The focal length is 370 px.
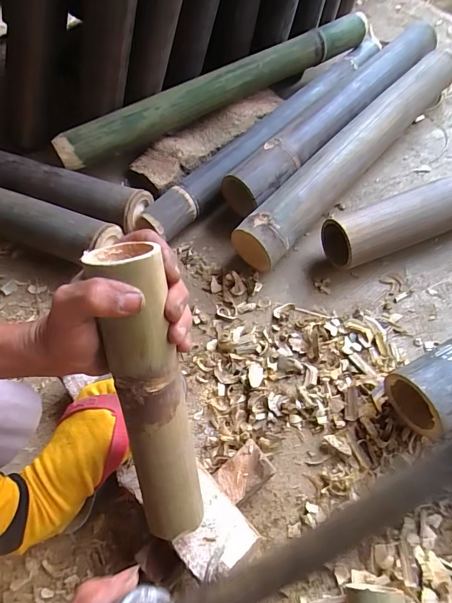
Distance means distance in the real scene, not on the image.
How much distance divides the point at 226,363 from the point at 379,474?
0.733ft

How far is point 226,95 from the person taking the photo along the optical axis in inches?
25.86

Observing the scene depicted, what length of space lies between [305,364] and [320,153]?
0.326m

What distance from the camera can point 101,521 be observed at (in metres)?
0.421

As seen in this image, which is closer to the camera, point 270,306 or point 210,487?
point 210,487

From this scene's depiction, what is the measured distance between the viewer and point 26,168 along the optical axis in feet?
2.046

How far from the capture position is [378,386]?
0.453m

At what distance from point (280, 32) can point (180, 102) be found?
212 millimetres

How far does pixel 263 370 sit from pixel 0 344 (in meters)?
0.315

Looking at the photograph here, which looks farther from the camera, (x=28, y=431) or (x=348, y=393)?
(x=348, y=393)

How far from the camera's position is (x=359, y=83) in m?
0.621

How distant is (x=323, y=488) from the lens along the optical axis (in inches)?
16.48

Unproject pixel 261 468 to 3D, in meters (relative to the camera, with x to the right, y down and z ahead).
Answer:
(0.039, 0.184, 0.404)

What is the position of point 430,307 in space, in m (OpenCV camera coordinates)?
(0.288, 0.009, 0.516)

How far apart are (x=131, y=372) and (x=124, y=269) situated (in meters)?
0.075

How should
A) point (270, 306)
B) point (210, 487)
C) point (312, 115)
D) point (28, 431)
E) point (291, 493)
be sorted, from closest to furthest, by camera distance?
1. point (28, 431)
2. point (210, 487)
3. point (291, 493)
4. point (270, 306)
5. point (312, 115)

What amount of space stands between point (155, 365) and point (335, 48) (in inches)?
27.58

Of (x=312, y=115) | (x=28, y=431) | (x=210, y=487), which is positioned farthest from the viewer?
(x=312, y=115)

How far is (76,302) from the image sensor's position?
218 millimetres

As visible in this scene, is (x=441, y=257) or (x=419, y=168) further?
(x=419, y=168)

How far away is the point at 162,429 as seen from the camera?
0.275 meters

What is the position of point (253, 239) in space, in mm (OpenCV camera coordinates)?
(38, -87, 515)

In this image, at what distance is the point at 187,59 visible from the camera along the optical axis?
65.9 centimetres
